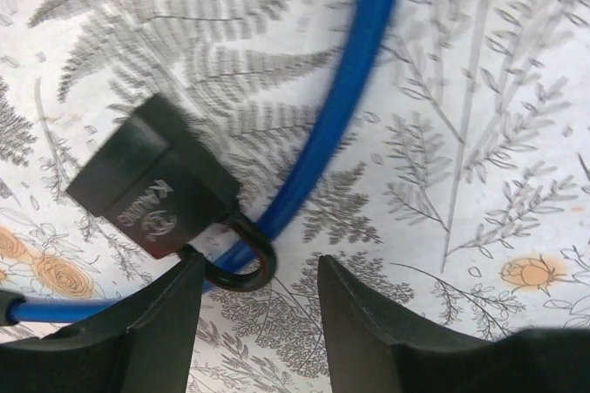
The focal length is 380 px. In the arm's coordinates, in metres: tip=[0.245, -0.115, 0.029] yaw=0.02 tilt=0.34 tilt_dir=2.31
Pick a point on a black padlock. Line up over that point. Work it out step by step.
Black padlock: at (152, 179)
Spot straight below the gripper: (267, 243)
Offset right in the image ≈ -0.037 m
Offset up in the image ≈ 0.035 m
Image right, in the arm's axes = (cos(yaw), sin(yaw)) = (cos(0.02), sin(0.02)) = (1.000, 0.020)
Image up, in the arm's axes = (-sin(yaw), cos(yaw)) = (-0.020, 1.000)
Move = offset right × image right + offset up × image up = -0.037 × (1.000, 0.020) + 0.035 × (-0.020, 1.000) = (-0.038, 0.034) m
Goal = tip + move = (0.245, -0.115) + (-0.038, 0.034) = (0.207, -0.081) m
Distance to move = √((-0.038)² + 0.034²) = 0.051 m
Lined up already (within 0.02 m)? 0.051 ≥ 0.02, so no
